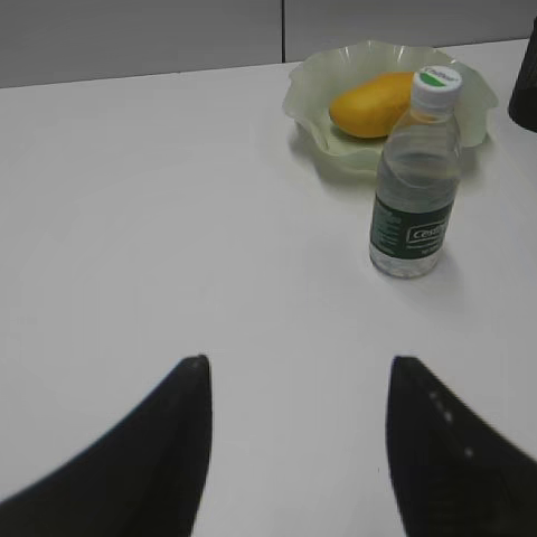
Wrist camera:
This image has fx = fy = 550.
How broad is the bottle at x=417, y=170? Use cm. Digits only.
5.4
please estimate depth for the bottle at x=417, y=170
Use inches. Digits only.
14.5
